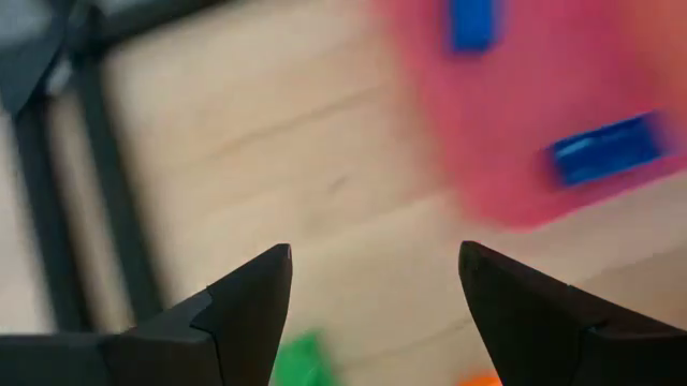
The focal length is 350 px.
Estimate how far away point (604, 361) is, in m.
0.05
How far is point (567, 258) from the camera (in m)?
0.25
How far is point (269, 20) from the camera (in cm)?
28.0
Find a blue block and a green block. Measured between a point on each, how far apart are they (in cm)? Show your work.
Blue block: at (604, 151), depth ≈ 22.9 cm
Green block: at (302, 364), depth ≈ 21.5 cm
Offset across the image ≈ 24.1 cm
Depth offset = 22.9 − 21.5 = 1.4 cm
Straight-line distance = √(offset across the image² + depth offset²) = √(24.1² + 1.4²) = 24.1 cm
